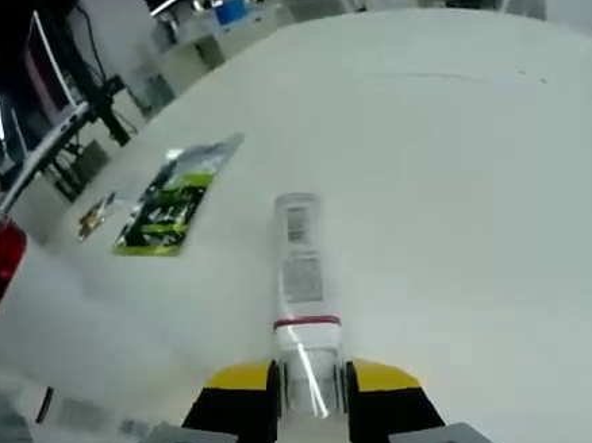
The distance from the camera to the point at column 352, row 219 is 178 mm.
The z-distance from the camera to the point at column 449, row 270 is 133 mm.
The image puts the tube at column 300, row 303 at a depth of 122 mm.
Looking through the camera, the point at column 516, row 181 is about 150 mm away.
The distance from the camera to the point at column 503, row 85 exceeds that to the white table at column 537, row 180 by 86 mm.
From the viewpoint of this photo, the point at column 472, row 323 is 111 mm away.
